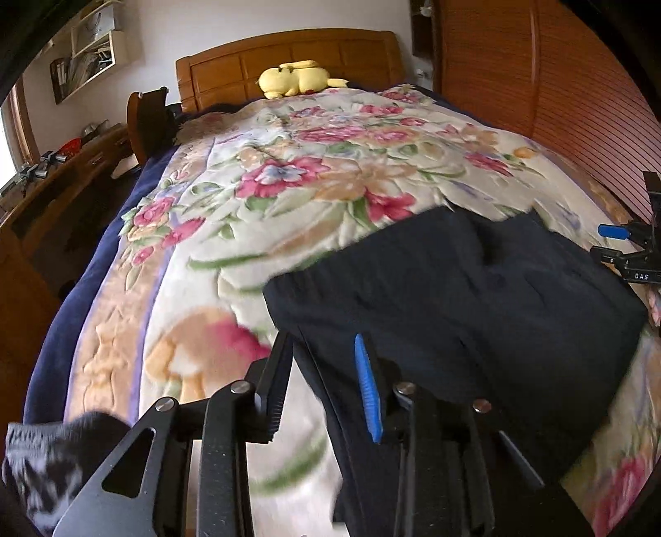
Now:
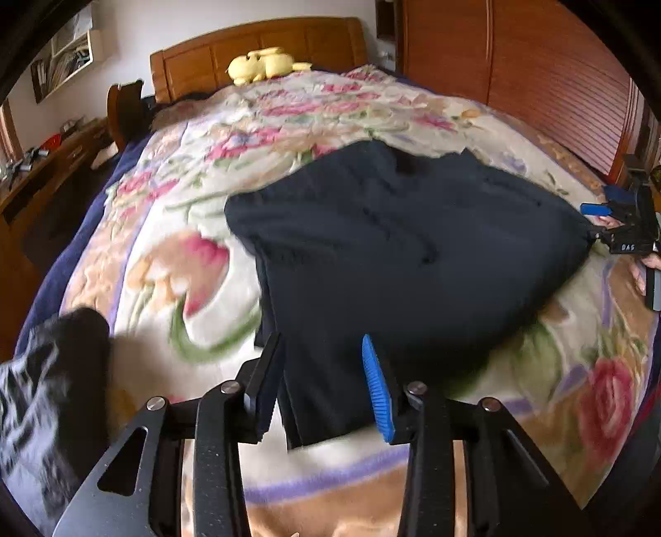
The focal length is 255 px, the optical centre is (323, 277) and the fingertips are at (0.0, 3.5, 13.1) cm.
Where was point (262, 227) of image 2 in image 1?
[320, 336]
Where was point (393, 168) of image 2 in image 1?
[475, 254]
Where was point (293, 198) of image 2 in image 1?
[359, 297]
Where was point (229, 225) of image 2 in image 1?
[272, 315]
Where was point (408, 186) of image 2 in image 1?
[492, 284]
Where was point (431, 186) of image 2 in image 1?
[515, 283]
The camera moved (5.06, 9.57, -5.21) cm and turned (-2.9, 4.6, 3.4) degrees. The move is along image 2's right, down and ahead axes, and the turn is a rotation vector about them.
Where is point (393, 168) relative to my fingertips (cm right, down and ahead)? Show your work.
In image 1: (475, 254)
Lens distortion: too large to triangulate
Depth by eye ≈ 29.6 cm
Right of the camera ≈ 8.9 cm
Down from the camera ≈ -13.9 cm
Offset = (right, down, depth) - fingertips = (8.9, -13.9, 29.6) - (0.0, 3.5, 13.1) = (8.9, -17.4, 16.5) cm
If I closed now, would that point be between the fingertips? no
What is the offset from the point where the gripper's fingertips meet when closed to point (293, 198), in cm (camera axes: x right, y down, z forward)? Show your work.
In image 1: (359, 297)
Lens distortion: small
Without the rotation = (359, 297) rotated by (2.9, -4.6, -3.4) degrees = (339, 282)
Shift in y = 282 - 198 = 84 px
Pixels from centre = 282 - 277 = 5 px
Depth = (focal length · move down - pixels from centre · move ahead) / shift = (255 · 9.57 - 5 · (-5.21)) / 84 = (2440.35 - (-26.05)) / 84 = 2466.4 / 84 = 29.4 cm
Right of the camera ≈ -3.6 cm
Down from the camera ≈ -9.5 cm
Offset = (right, down, depth) - fingertips = (-3.6, -9.5, 29.4) - (0.0, 3.5, 13.1) = (-3.6, -13.0, 16.3) cm
If I closed now, would that point be between the fingertips? no
